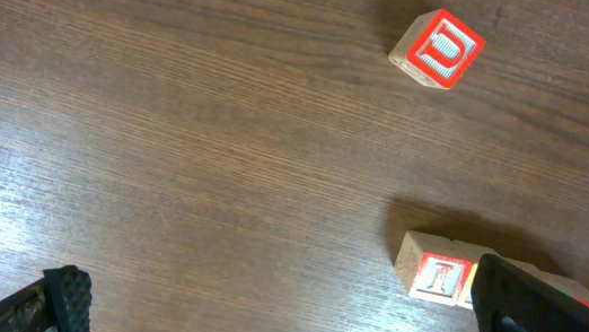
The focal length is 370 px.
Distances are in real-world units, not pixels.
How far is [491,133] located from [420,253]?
0.086 metres

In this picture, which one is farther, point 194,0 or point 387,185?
point 387,185

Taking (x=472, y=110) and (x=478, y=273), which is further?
(x=472, y=110)

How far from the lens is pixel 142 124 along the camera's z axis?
0.729 feet

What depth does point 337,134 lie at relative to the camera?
22.9 cm

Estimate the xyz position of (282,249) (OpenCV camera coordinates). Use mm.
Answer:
(-8, 55, 247)

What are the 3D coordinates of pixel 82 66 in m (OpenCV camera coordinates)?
(-0.128, -0.061, 0.212)

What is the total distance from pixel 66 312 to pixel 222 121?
15.3cm

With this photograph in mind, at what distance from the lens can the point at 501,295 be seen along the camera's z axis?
86 millimetres

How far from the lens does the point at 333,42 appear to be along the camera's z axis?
21.4 centimetres

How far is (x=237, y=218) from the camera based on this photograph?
24.1cm

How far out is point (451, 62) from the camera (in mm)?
190

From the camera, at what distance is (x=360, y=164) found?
9.21 inches

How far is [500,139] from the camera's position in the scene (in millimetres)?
233

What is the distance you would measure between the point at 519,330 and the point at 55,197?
25.5 cm

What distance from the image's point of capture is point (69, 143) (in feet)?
0.733

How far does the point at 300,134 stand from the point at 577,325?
17.4 cm

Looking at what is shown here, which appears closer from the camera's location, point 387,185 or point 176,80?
point 176,80

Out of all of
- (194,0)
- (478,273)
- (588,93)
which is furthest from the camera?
(588,93)

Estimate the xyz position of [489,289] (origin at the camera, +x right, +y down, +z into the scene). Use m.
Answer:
(0.047, 0.030, 0.092)

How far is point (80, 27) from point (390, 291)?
26.1 cm

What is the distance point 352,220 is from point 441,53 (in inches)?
4.48

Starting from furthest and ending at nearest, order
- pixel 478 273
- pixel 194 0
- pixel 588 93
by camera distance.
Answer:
pixel 588 93, pixel 194 0, pixel 478 273
